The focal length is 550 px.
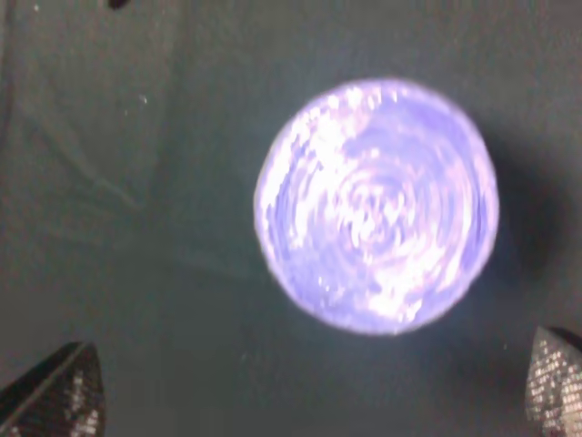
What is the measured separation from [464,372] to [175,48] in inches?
8.37

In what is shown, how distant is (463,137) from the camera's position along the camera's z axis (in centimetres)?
13.6

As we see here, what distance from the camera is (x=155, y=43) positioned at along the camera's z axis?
25.9 centimetres

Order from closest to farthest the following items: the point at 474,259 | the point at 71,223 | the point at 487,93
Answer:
the point at 474,259 → the point at 487,93 → the point at 71,223

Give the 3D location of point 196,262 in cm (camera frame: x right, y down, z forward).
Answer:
(-4.9, 2.2, 28.1)

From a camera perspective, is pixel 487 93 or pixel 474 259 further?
pixel 487 93

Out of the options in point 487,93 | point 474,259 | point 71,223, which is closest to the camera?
point 474,259

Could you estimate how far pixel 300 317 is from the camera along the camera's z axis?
11.14 inches

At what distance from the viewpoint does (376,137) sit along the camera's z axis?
0.453 ft

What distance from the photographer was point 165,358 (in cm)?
29.3

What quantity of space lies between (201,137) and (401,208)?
0.480 ft

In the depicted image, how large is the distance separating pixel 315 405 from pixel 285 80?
0.167 m

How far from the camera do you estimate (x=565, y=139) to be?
0.255 meters

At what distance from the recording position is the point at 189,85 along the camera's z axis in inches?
10.31

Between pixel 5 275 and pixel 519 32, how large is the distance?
275 mm

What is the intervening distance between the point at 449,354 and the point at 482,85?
0.132 metres

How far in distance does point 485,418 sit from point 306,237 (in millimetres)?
195

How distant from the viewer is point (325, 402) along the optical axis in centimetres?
29.2

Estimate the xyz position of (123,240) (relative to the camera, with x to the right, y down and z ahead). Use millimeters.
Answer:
(-86, 11, 281)

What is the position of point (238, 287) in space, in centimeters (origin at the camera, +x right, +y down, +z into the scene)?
(-2.8, 3.5, 28.2)

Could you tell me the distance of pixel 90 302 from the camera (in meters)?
0.290

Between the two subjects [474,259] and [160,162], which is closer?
[474,259]

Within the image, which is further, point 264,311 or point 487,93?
point 264,311
